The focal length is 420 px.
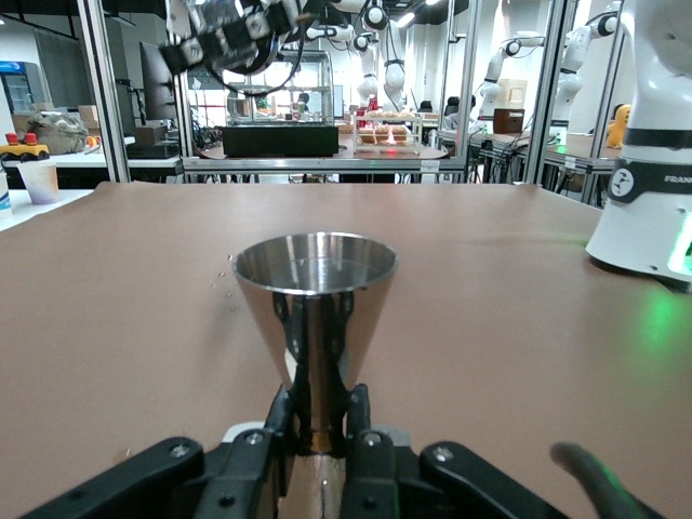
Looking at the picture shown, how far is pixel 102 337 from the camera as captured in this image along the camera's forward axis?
0.40 metres

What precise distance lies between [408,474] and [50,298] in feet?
1.69

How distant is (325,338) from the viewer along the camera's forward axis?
0.344 feet

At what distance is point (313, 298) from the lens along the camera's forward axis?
98 mm

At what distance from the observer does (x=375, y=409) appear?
31.1 cm

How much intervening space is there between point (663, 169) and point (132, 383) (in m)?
0.63

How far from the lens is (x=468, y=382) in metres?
0.34

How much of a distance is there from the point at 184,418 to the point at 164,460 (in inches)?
8.40

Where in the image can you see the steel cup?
[315, 292]

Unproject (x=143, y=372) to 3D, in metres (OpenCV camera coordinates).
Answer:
(-0.173, 0.091, 0.350)

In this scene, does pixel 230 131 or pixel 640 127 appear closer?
pixel 640 127

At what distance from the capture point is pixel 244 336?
0.41 m

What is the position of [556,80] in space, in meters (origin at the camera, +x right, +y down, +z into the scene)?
(0.557, -0.494, 1.118)

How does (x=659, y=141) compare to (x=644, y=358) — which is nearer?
(x=644, y=358)

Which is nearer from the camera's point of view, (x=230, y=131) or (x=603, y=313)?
(x=603, y=313)

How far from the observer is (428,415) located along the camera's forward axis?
0.31m

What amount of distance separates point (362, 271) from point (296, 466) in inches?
6.86

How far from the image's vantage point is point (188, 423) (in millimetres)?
294
